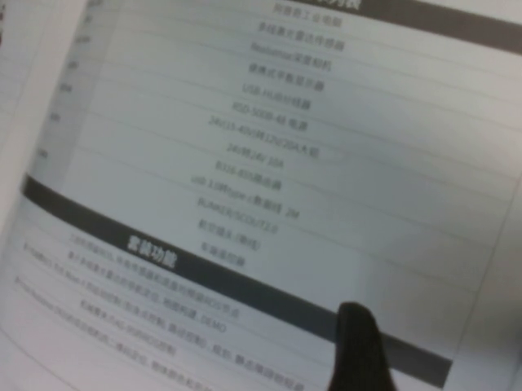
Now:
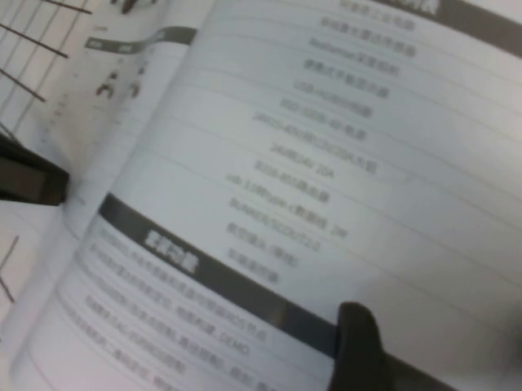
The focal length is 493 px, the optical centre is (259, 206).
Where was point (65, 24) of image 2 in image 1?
out of view
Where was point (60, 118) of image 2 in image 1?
out of view
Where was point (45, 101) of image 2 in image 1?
out of view
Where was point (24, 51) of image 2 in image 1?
out of view
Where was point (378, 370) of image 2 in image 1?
on the gripper
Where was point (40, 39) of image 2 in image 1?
out of view
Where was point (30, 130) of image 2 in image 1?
out of view
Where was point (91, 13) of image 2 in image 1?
out of view
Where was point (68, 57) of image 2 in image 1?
out of view
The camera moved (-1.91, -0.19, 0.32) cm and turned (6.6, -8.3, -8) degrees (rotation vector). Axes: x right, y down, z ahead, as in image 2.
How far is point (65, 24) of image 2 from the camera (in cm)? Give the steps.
Same point in image 1: out of view, so can't triangulate
Estimated depth ≈ 42.8 cm
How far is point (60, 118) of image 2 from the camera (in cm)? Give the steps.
Same point in image 1: out of view, so can't triangulate
Estimated depth ≈ 35.8 cm
